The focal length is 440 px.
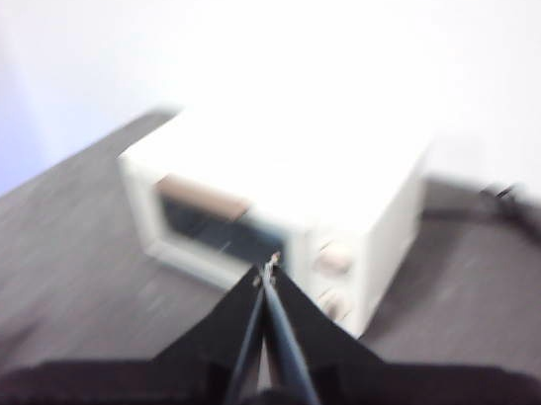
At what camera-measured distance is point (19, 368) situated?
1.906ft

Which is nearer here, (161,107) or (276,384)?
(276,384)

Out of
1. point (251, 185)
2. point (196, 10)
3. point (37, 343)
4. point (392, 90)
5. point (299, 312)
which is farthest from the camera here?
point (196, 10)

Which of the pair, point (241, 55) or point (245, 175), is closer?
point (245, 175)

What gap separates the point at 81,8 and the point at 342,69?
62.8 centimetres

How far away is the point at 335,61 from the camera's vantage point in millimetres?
809

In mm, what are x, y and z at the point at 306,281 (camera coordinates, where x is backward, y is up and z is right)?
(-527, -92, 42)

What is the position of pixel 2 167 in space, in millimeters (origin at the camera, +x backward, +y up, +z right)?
(-1095, 87, -661)

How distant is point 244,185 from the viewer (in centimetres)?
52.0

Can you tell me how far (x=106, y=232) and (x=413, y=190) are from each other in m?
0.52

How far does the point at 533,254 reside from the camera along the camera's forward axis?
2.225 feet

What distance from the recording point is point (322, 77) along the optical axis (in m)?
0.84

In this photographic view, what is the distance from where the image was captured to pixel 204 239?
23.57 inches

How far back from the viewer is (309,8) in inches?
30.58

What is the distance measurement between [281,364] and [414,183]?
0.52 meters

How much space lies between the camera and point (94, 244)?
767mm

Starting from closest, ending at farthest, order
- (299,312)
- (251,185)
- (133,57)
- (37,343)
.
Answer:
(299,312) → (251,185) → (37,343) → (133,57)

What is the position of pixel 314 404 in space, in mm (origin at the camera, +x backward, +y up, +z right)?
(-73, -32, 7)

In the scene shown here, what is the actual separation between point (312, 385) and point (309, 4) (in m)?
0.80

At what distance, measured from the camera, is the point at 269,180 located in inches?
20.63

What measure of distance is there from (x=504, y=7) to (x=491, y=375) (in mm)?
725

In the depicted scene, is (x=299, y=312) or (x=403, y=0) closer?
(x=299, y=312)

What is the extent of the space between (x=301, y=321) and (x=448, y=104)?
0.75m
